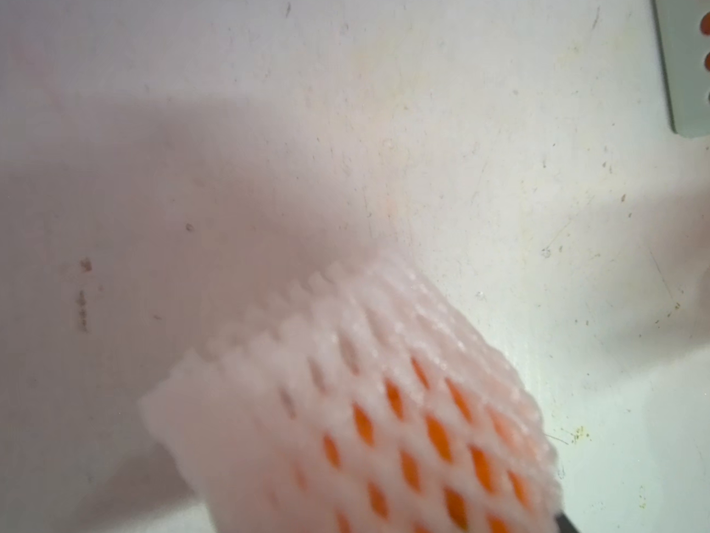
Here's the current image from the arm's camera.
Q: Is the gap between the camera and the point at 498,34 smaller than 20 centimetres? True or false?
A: True
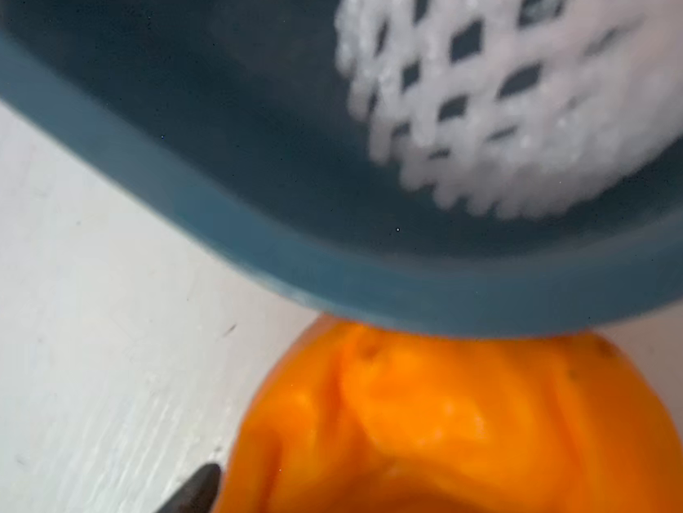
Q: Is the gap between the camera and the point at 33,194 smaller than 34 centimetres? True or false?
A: True
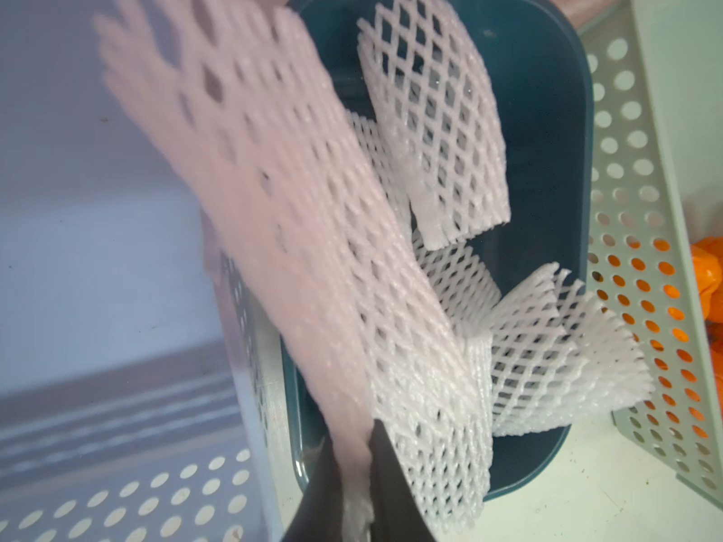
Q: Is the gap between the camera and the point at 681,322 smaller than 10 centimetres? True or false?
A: False
